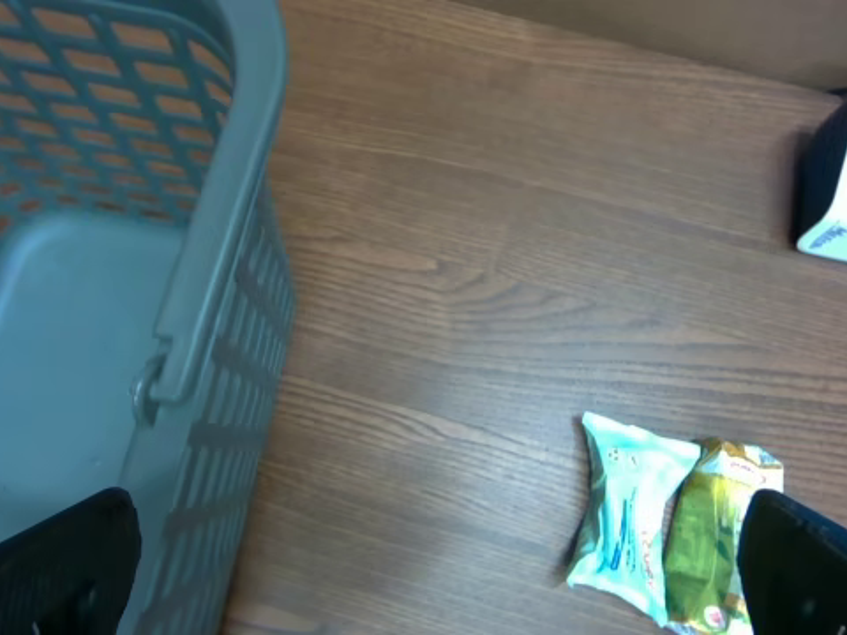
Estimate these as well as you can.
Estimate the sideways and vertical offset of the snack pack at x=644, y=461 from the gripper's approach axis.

right: 15.6 centimetres / down: 20.3 centimetres

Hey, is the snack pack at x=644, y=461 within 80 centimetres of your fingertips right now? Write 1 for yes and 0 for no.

1

